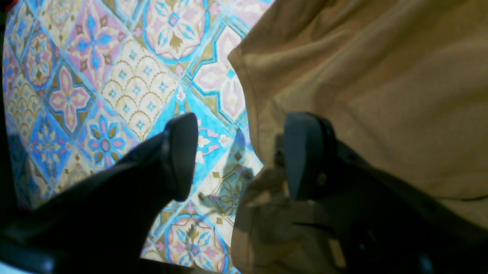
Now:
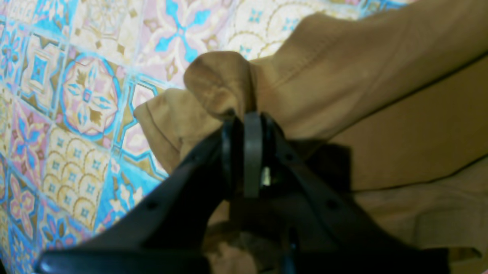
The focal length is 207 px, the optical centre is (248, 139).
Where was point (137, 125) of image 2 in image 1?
[215, 64]
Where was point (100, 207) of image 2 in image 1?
[156, 125]
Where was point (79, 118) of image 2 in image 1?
[159, 39]
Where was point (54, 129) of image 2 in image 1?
[130, 40]
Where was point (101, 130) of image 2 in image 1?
[177, 57]
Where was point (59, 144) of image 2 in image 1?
[131, 56]
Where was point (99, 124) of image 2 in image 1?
[177, 51]
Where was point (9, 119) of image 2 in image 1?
[83, 14]
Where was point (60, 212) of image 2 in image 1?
[115, 116]
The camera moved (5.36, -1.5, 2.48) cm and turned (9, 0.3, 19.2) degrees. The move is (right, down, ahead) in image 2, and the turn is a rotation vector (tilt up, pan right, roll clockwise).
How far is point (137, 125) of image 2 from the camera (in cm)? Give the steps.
Same point in image 1: (215, 64)
Lens distortion: small
Corrected for the turn = (215, 64) rotated by (-9, -0.3, -19.2) degrees = (198, 113)
Parallax in x = 198 - 137 = 61 px
Pixels from centre = 198 - 248 = -50 px
Depth = (focal length * move right - pixels from centre * move ahead) / parallax = (207 * 5.36 - (-50) * 2.48) / 61 = (1109.52 - (-124)) / 61 = 1233.52 / 61 = 20.2 cm
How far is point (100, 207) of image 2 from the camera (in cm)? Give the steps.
Same point in image 1: (156, 125)
Lens distortion: small
Corrected for the turn = (156, 125) rotated by (-9, -0.3, -19.2) degrees = (159, 189)
Parallax in x = 159 - 100 = 59 px
Pixels from centre = 159 - 248 = -89 px
Depth = (focal length * move right - pixels from centre * move ahead) / parallax = (207 * 5.36 - (-89) * 2.48) / 59 = (1109.52 - (-220.72)) / 59 = 1330.24 / 59 = 22.5 cm
